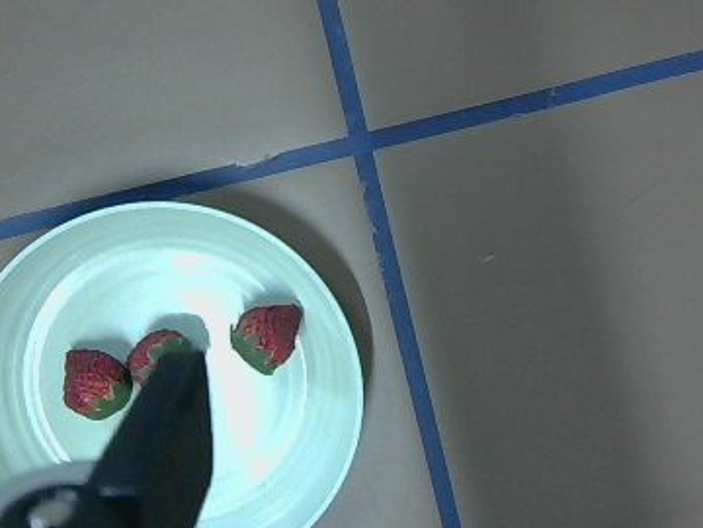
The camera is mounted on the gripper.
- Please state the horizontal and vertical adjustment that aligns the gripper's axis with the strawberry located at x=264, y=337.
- left: 0.090 metres; down: 0.106 metres
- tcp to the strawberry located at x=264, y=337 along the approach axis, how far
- approx. 0.263 metres
